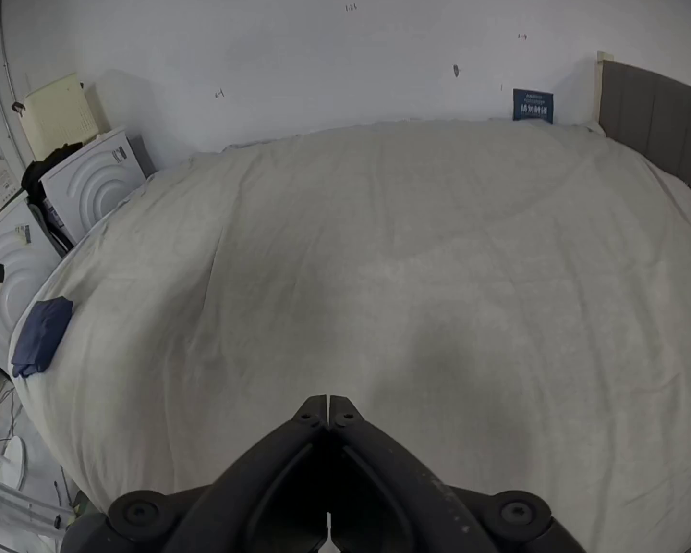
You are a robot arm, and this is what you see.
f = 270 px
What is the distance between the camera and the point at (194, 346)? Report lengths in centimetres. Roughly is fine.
About 27 centimetres from the camera.

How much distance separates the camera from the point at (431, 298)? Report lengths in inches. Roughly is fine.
Somewhere near 10 inches.

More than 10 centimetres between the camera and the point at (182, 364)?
yep

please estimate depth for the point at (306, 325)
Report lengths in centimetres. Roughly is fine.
27 centimetres from the camera.

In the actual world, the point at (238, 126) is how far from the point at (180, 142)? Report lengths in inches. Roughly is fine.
I'd say 15 inches.

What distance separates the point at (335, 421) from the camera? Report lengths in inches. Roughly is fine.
Looks like 3 inches.

